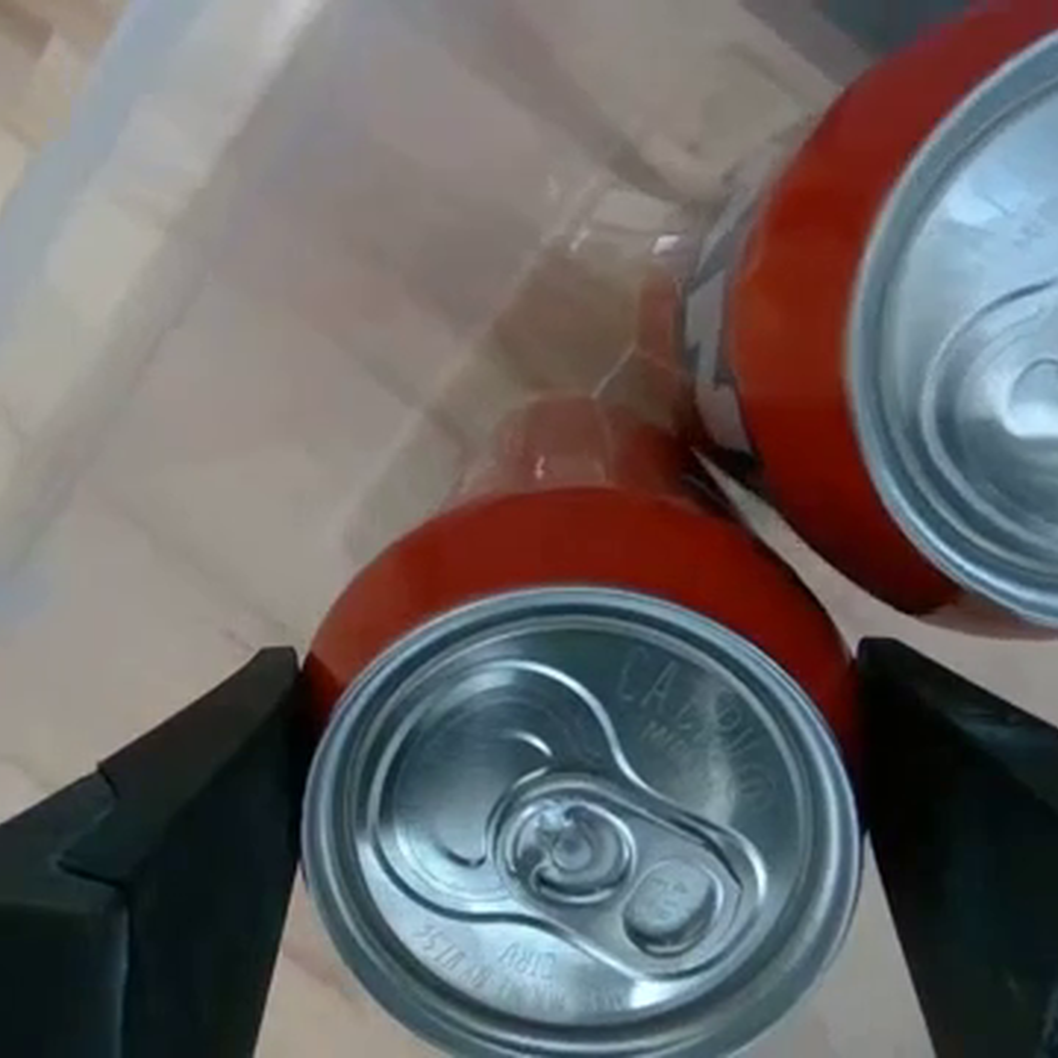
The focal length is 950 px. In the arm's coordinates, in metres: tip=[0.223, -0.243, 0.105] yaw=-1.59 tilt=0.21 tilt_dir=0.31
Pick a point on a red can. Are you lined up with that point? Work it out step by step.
Red can: at (580, 509)
Going straight down, the gripper lands at: (552, 701)
Error right in the image ≈ 0.003 m
Error up in the image ≈ 0.023 m
Image right, in the arm's axes = (cos(yaw), sin(yaw)) = (cos(-1.59), sin(-1.59)) = (-0.019, -1.000)
Image up, in the arm's axes = (-sin(yaw), cos(yaw)) = (1.000, -0.019)
Move = error right × image right + error up × image up = 0.003 × (-0.019, -1.000) + 0.023 × (1.000, -0.019) = (0.023, -0.003) m
New position = tip + move = (0.223, -0.243) + (0.023, -0.003) = (0.246, -0.246) m
Distance to move = √(0.023² + (-0.003)²) = 0.023 m
Lined up (within 0.02 m)? 0.023 ≥ 0.02, so no
